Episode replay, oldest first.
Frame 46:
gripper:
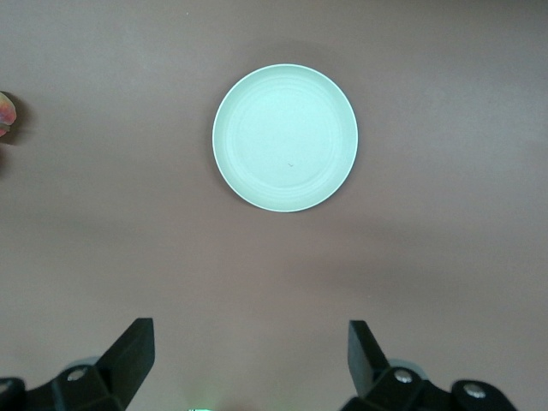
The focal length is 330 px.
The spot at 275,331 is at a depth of 0.619 m.
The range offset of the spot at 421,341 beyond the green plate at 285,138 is 0.098 m.
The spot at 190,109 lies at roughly 0.525 m from the camera.
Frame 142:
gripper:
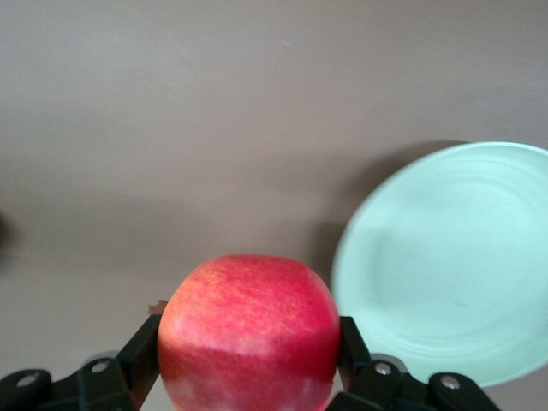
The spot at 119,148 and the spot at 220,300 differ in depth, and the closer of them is the spot at 220,300.
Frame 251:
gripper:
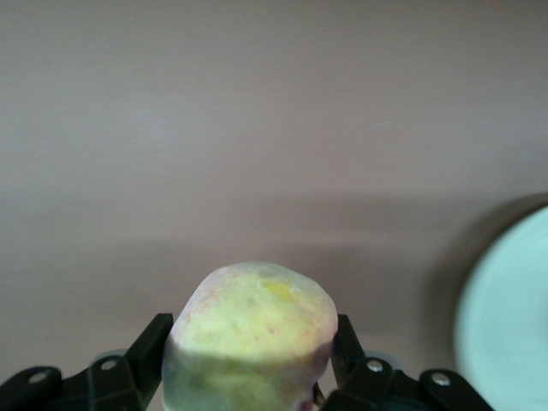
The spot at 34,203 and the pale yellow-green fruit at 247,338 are 0.275 m apart.
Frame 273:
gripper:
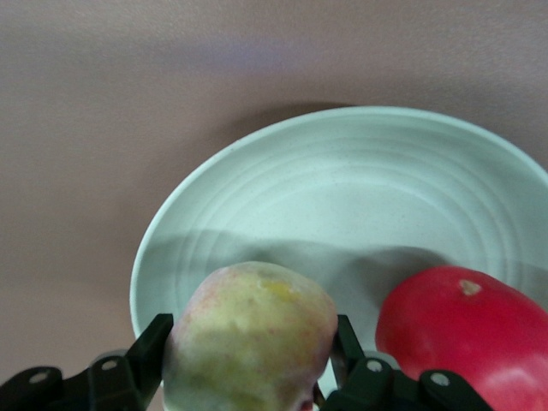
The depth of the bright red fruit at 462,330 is 0.133 m.
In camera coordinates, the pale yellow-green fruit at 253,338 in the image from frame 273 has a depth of 0.109 m.
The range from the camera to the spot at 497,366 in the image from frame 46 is 0.645 m.
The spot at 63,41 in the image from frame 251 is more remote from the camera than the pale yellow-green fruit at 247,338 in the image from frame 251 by 0.164 m.
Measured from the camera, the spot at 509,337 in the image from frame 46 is 0.631 m away.
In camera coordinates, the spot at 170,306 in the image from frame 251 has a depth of 0.296 m.
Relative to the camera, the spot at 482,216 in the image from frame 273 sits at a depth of 0.161 m.
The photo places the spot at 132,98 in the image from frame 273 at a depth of 0.155 m.
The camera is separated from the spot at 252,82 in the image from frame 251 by 0.271 m.
